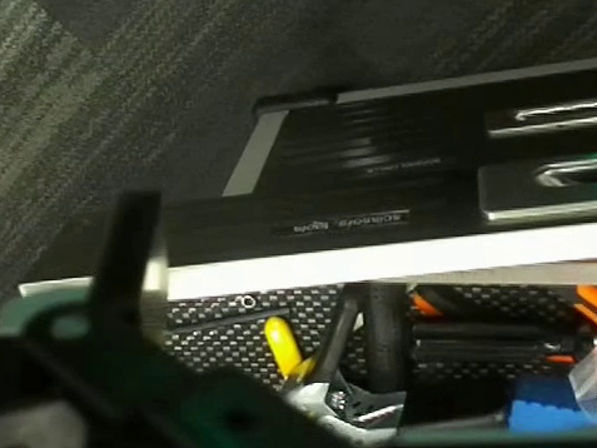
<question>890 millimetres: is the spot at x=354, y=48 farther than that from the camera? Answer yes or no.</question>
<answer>yes</answer>
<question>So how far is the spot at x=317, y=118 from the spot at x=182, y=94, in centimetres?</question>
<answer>33.8 centimetres</answer>
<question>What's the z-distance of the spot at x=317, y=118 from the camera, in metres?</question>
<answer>1.021 metres</answer>
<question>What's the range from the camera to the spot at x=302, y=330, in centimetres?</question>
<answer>50.3 centimetres</answer>
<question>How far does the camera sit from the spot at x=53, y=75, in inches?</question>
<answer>51.7 inches</answer>
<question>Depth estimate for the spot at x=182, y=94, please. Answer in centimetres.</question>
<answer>129.5 centimetres</answer>
